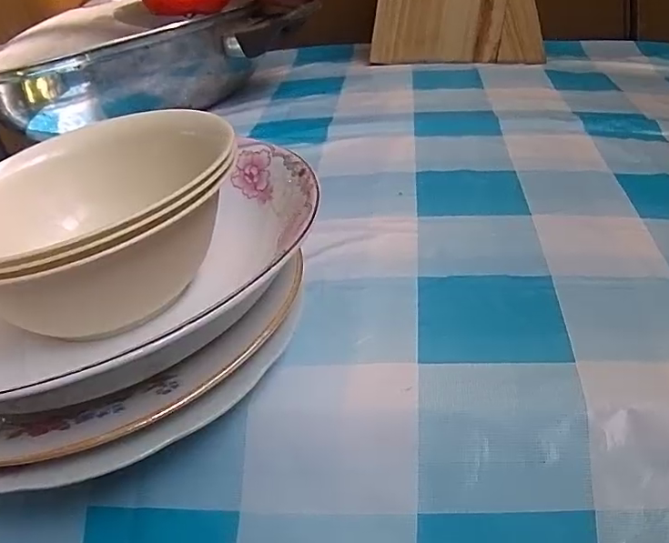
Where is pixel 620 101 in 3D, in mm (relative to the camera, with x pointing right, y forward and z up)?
(211, 469, 136)

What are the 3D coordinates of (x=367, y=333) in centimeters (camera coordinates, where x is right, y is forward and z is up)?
(1.2, 25.1, -2.3)

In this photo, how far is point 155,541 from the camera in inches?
7.82

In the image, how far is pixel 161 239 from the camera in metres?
0.196

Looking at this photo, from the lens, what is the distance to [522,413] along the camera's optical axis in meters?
0.210

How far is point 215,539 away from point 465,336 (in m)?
0.114

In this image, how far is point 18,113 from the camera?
1.583 feet

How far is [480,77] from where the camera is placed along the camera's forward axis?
53.1 centimetres

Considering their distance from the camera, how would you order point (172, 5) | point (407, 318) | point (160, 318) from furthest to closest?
point (172, 5), point (407, 318), point (160, 318)

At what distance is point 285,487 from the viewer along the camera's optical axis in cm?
20.5

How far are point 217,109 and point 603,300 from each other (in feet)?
1.195

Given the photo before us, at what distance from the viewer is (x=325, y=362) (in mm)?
239

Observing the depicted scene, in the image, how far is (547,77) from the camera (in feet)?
1.729

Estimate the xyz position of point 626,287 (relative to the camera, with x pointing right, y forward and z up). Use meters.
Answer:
(0.119, 0.261, -0.002)

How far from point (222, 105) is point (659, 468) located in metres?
0.436

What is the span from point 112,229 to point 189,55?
32.5 centimetres

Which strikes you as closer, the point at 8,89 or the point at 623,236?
the point at 623,236

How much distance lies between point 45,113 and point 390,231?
0.307 metres

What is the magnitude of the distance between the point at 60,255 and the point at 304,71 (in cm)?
45.5

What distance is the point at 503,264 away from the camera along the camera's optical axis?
0.926 ft

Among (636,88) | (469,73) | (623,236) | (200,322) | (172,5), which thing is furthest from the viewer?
(469,73)

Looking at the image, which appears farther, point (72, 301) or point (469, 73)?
point (469, 73)

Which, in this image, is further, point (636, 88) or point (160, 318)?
point (636, 88)
